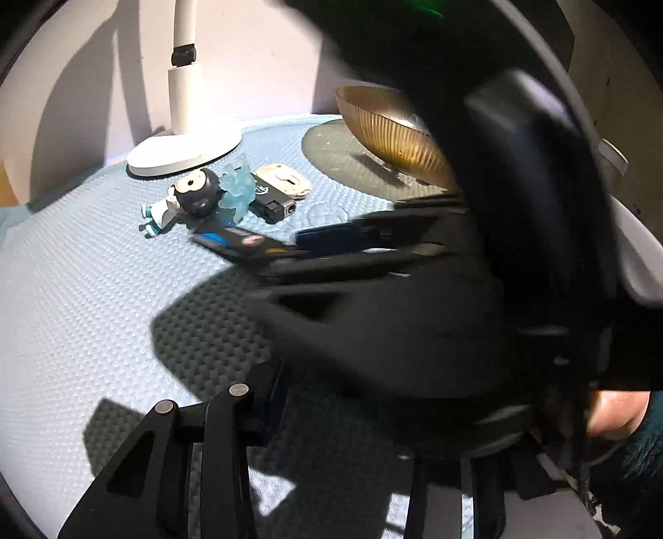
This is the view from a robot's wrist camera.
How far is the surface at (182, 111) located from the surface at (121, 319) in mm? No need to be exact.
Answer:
274 millimeters
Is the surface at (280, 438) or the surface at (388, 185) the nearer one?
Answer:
the surface at (280, 438)
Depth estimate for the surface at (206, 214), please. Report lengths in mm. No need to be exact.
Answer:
171 millimeters
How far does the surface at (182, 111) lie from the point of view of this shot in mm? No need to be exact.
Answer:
238 millimeters
